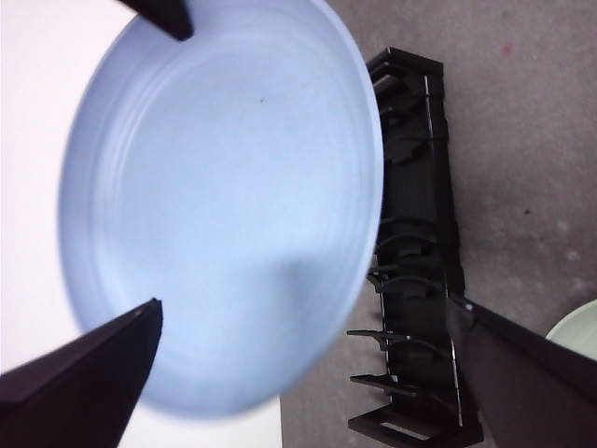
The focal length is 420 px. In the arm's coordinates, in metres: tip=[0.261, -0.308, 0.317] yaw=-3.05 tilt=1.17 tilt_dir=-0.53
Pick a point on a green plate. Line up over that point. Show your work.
Green plate: at (578, 327)
Spot straight below the gripper: right of the picture
Gap right in the picture ≈ -0.083 m
Gap up in the picture ≈ -0.012 m
Picture right, in the arm's axes = (cos(yaw), sin(yaw)) = (cos(-3.05), sin(-3.05)) = (-0.996, -0.091)
Picture up, in the arm's axes = (-sin(yaw), cos(yaw)) = (0.091, -0.996)
Move = gap right * picture right + gap up * picture up = -0.083 * (-0.996, -0.091) + (-0.012) * (0.091, -0.996) = (0.082, 0.020) m
New position = tip + move = (0.261, -0.308) + (0.082, 0.020) = (0.343, -0.288) m
Distance to move = sqrt(0.082^2 + 0.020^2) = 0.084 m
Lined up already (within 0.02 m)? 0.084 >= 0.02, so no
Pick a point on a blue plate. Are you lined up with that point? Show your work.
Blue plate: at (225, 187)
Spot straight below the gripper: right of the picture
Gap right in the picture ≈ -0.092 m
Gap up in the picture ≈ 0.066 m
Picture right, in the arm's axes = (cos(yaw), sin(yaw)) = (cos(-3.05), sin(-3.05)) = (-0.996, -0.091)
Picture up, in the arm's axes = (-sin(yaw), cos(yaw)) = (0.091, -0.996)
Move = gap right * picture right + gap up * picture up = -0.092 * (-0.996, -0.091) + 0.066 * (0.091, -0.996) = (0.098, -0.057) m
New position = tip + move = (0.261, -0.308) + (0.098, -0.057) = (0.359, -0.365) m
Distance to move = sqrt(0.098^2 + (-0.057)^2) = 0.113 m
Lined up (within 0.02 m)? 0.113 >= 0.02, so no
